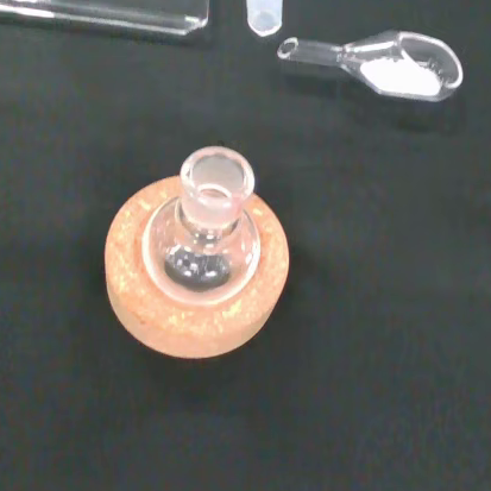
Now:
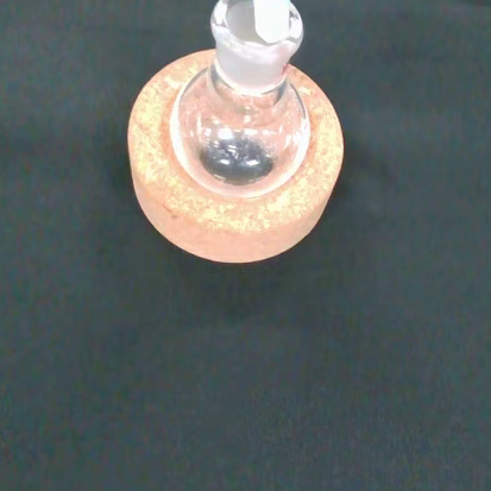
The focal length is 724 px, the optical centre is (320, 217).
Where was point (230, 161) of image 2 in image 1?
[191, 273]
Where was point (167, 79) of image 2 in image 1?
[140, 202]
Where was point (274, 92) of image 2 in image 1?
[229, 226]
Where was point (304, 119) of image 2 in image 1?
[256, 241]
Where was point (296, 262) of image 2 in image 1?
[246, 357]
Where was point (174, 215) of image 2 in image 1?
[142, 321]
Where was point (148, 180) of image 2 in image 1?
[120, 290]
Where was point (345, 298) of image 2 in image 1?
[287, 390]
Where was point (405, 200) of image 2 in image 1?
[342, 302]
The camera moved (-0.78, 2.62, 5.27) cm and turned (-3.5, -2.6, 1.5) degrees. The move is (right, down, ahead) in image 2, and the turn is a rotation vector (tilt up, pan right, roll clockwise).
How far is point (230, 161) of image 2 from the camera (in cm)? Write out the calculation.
Same point in image 1: (191, 273)
Lens distortion: small
With the camera's turn undone = (191, 273) rotated by (3.5, 2.6, -1.5) degrees = (226, 231)
Shift in y = 231 − 161 = 70 px
Pixels from centre = 231 − 217 = 14 px
Depth = (focal length × move down − pixels from centre × move ahead) ÷ shift = (724 × 2.62 − 14 × 5.27) ÷ 70 = (1896.88 − 73.78) ÷ 70 = 1823.1 ÷ 70 = 26.0 cm
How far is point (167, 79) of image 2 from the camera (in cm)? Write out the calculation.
Same point in image 1: (140, 202)
Lens distortion: small
With the camera's turn undone = (140, 202) rotated by (3.5, 2.6, -1.5) degrees = (173, 162)
Shift in y = 162 − 79 = 83 px
Pixels from centre = 162 − 217 = -55 px
Depth = (focal length × move down − pixels from centre × move ahead) ÷ shift = (724 × 2.62 − (-55) × 5.27) ÷ 83 = (1896.88 − (-289.85)) ÷ 83 = 2186.73 ÷ 83 = 26.3 cm
